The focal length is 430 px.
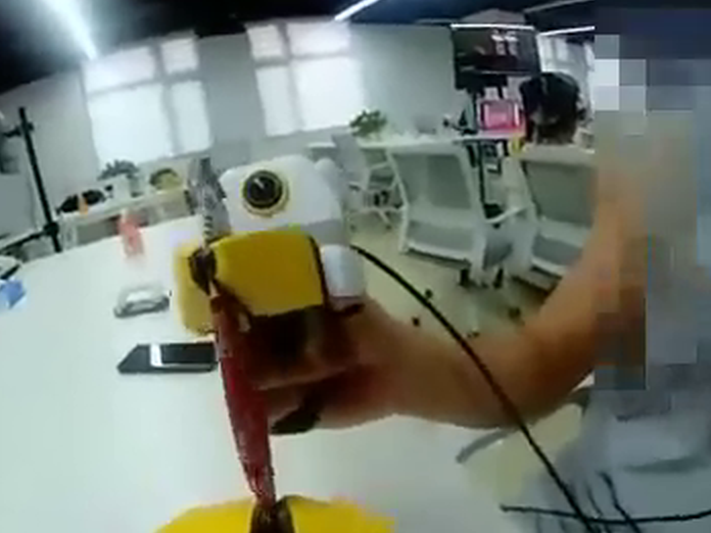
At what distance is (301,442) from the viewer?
0.42 meters

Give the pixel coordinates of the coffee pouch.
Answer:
(240, 409)

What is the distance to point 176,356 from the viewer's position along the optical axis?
598 millimetres

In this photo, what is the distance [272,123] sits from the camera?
4.79m

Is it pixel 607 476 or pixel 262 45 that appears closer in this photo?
pixel 607 476

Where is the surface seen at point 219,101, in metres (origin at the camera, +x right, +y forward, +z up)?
(-1.490, 4.507, 1.924)

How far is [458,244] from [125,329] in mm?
1476

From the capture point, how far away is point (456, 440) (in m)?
0.40

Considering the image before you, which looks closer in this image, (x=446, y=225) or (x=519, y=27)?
(x=446, y=225)

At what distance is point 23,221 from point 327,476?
4.66 meters

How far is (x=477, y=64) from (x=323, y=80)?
111.44 inches

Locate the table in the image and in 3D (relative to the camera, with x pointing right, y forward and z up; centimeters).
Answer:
(15, 480), at (-38.7, 33.6, -24.7)

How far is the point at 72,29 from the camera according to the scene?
2.99 meters

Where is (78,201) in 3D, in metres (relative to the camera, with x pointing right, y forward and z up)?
(-2.163, 2.882, 0.565)

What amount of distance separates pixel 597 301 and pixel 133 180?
3438mm

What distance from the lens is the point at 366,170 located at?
3.96 metres

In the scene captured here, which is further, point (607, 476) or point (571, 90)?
point (571, 90)

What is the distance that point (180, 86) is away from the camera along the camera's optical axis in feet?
14.10

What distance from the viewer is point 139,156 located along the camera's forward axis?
4.29 meters
